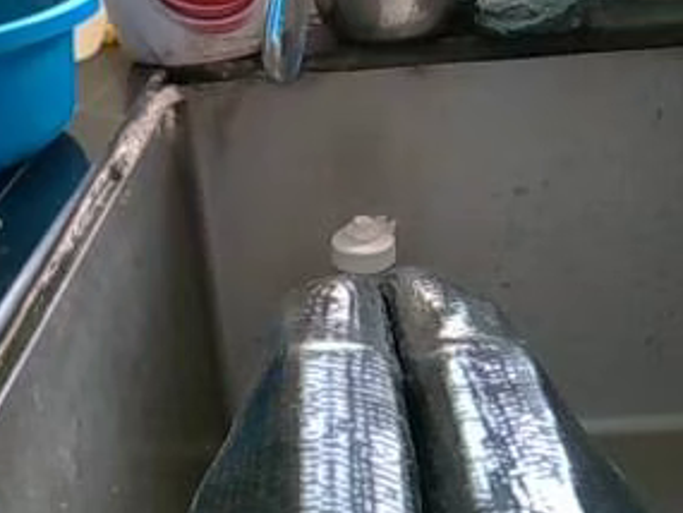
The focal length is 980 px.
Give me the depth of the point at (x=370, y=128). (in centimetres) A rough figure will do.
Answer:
47
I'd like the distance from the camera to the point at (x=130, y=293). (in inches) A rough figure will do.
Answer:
14
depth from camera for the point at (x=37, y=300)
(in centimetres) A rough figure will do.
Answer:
26
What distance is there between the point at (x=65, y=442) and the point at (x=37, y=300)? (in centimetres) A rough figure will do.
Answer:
4
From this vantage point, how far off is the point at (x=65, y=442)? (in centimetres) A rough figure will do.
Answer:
26
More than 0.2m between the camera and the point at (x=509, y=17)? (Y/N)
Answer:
Y
